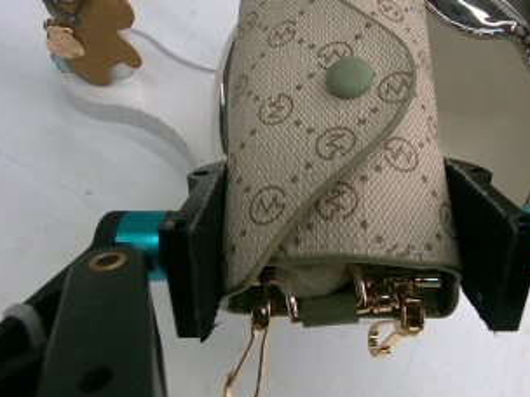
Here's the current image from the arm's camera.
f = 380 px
Before I do anything, I need to know how wide the green snap button is. Round it.
=> 1 centimeter.
How far into the scene is the green snap button, counting from the camera?
[1] 19 centimeters
[2] 5 centimeters
[3] 9 centimeters
[4] 37 centimeters
=> [3]
